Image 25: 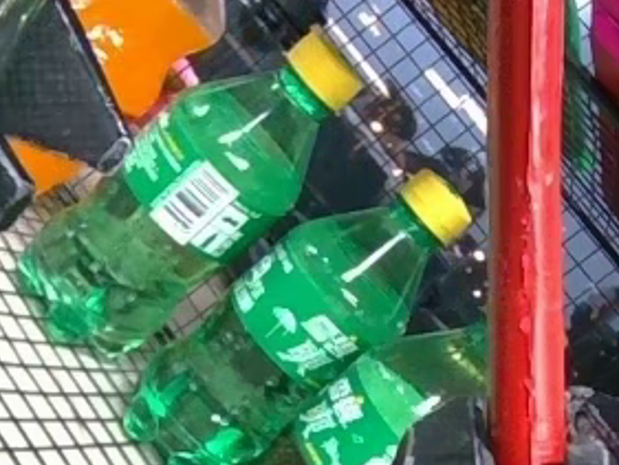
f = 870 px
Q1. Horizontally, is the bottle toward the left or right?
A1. left

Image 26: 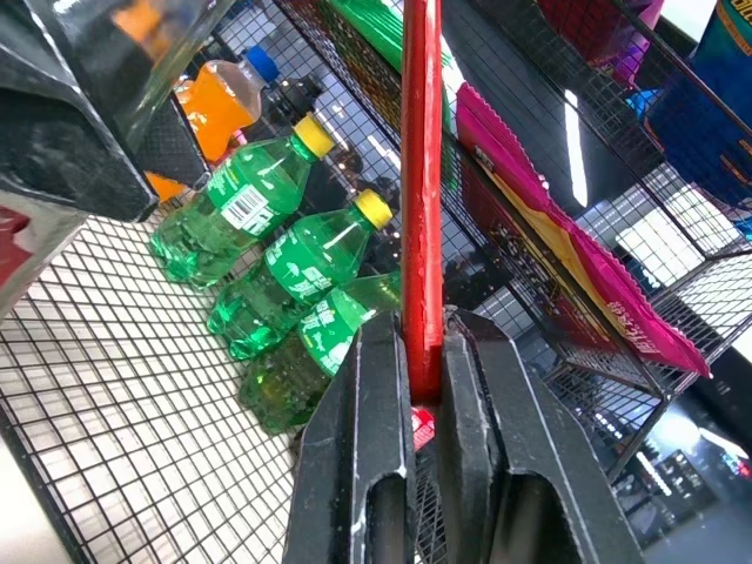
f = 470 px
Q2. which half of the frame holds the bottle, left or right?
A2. left

